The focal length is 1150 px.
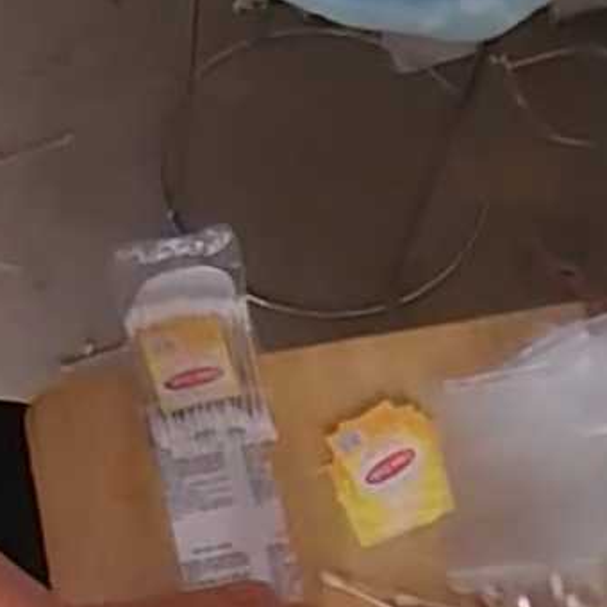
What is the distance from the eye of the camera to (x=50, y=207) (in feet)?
3.758

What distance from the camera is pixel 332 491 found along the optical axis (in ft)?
1.780

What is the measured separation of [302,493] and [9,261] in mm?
641

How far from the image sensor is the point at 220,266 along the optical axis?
1.906 ft

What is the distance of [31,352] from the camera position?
1.051 meters

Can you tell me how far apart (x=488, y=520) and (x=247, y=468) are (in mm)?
115

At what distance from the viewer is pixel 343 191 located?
1.204 m

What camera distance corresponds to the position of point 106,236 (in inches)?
44.53

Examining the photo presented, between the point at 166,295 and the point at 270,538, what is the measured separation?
0.132 meters

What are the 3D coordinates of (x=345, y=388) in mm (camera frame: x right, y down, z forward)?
(20, 42, 566)

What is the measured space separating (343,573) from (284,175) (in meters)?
0.717

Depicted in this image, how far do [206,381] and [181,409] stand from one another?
18 millimetres

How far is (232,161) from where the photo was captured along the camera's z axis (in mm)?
1185

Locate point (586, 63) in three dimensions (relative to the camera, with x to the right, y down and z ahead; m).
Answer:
(0.284, -0.240, 1.226)

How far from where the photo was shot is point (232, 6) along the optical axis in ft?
4.114

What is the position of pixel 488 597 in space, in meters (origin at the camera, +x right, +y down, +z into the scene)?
(0.084, 0.134, 0.521)

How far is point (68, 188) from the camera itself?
3.806ft

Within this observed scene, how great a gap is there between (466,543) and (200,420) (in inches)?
5.38
